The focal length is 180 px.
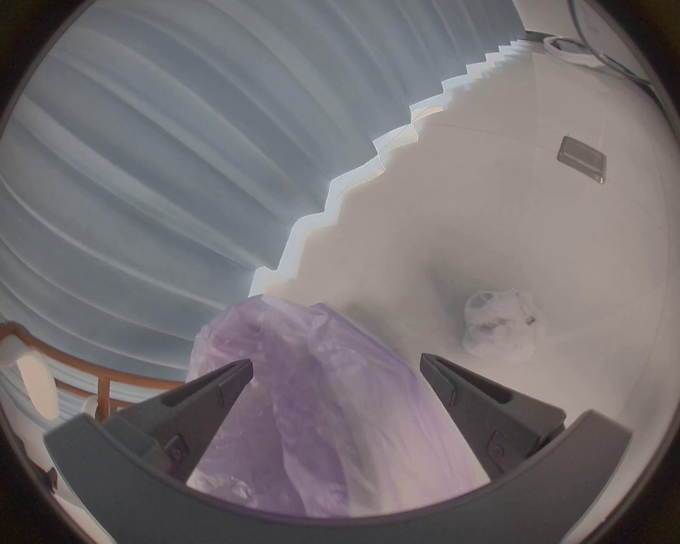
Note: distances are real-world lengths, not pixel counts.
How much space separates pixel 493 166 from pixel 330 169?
0.419 m

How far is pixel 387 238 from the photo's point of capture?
0.357m

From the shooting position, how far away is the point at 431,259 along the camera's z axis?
289 mm

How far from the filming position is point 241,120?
0.283 meters

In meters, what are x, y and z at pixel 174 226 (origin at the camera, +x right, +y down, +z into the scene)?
(-0.431, -0.121, 0.367)

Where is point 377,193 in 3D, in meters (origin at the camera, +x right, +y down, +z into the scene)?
(0.093, -0.194, 0.421)

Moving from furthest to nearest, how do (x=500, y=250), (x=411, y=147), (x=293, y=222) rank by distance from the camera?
1. (x=293, y=222)
2. (x=411, y=147)
3. (x=500, y=250)

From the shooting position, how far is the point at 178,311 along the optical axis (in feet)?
1.475

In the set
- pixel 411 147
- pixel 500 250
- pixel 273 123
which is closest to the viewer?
pixel 500 250

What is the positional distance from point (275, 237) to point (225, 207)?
16.1cm

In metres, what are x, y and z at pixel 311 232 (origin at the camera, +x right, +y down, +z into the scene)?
(-0.080, -0.115, 0.519)

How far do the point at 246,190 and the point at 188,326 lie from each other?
0.458 meters

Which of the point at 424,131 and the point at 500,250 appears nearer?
the point at 500,250

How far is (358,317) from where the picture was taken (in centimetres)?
33.3

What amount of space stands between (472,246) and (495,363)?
179mm

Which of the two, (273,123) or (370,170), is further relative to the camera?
(370,170)

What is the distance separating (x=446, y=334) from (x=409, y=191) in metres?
0.298

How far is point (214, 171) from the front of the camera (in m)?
0.355

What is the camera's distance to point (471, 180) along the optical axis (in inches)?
11.16

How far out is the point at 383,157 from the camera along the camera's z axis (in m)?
0.457

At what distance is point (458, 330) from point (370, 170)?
448mm

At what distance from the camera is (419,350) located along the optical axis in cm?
25.0

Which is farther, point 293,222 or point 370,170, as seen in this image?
point 293,222
